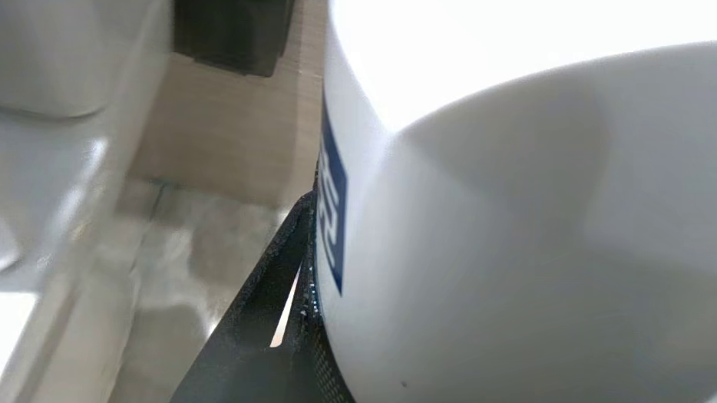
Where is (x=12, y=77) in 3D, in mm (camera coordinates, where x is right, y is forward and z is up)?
(-155, 233, 55)

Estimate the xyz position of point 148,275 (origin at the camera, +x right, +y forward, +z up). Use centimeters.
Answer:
(-29.1, 69.7, -10.3)

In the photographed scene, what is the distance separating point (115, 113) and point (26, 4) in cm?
9.3

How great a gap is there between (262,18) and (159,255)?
402 mm

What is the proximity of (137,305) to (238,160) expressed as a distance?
237 mm

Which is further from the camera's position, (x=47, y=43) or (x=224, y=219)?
(x=224, y=219)

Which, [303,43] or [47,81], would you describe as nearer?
[47,81]

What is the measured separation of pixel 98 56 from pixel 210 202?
21.49 inches

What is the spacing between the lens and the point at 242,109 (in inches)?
23.60

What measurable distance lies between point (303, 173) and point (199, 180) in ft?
0.588

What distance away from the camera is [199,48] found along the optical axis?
19.84 inches

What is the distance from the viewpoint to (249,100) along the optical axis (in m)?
0.583

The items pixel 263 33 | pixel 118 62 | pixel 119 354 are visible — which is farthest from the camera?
pixel 119 354

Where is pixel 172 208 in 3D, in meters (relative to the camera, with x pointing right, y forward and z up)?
(-0.282, 0.766, -0.012)

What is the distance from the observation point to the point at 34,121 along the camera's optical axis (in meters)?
0.257

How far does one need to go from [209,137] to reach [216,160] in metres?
0.052

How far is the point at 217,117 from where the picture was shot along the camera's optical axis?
24.47 inches

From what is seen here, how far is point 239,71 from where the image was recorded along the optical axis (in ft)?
1.754

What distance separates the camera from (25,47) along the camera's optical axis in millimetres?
220

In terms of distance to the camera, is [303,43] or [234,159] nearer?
[303,43]

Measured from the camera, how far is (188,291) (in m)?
0.695

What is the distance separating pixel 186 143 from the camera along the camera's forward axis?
0.686 m

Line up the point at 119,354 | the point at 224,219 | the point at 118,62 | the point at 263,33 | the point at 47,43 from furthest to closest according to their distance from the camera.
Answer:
the point at 224,219 → the point at 119,354 → the point at 263,33 → the point at 118,62 → the point at 47,43
